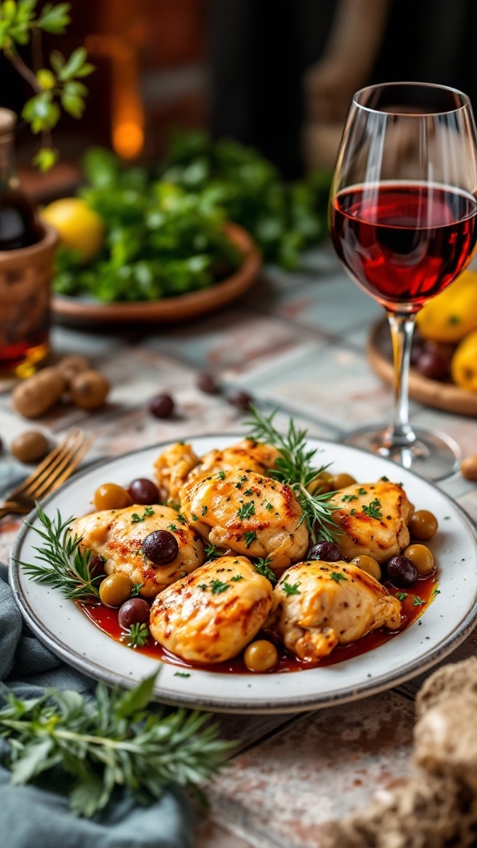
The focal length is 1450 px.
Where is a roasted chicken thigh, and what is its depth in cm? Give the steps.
Position in the image: (329, 607)
Edges: (271, 614), (397, 599)
Span in the image = √((397 - 271)² + (614 - 599)²) = 127 px
True span ≈ 6.6 cm
Distance = focal length × true span / span in the image = 1450 × 6.6 / 127 = 75.4 cm
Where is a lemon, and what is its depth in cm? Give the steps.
Position in the image: (76, 225)
Edges: (54, 201), (99, 250)
Span in the image = √((99 - 54)² + (250 - 201)²) = 67 px
True span ≈ 6.1 cm
Distance = focal length × true span / span in the image = 1450 × 6.1 / 67 = 132.0 cm
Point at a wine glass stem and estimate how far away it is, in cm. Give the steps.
Position in the image: (401, 380)
Edges: (399, 446), (402, 315)
Span in the image = √((402 - 399)² + (446 - 315)²) = 131 px
True span ≈ 9.0 cm
Distance = focal length × true span / span in the image = 1450 × 9.0 / 131 = 99.6 cm
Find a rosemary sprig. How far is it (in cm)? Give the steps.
Position in the image: (298, 472)
Edges: (252, 407), (334, 540)
Span in the image = √((334 - 252)² + (540 - 407)²) = 156 px
True span ≈ 9.3 cm
Distance = focal length × true span / span in the image = 1450 × 9.3 / 156 = 86.4 cm
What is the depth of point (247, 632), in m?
0.749
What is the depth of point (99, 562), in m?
0.816
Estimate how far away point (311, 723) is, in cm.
77.1
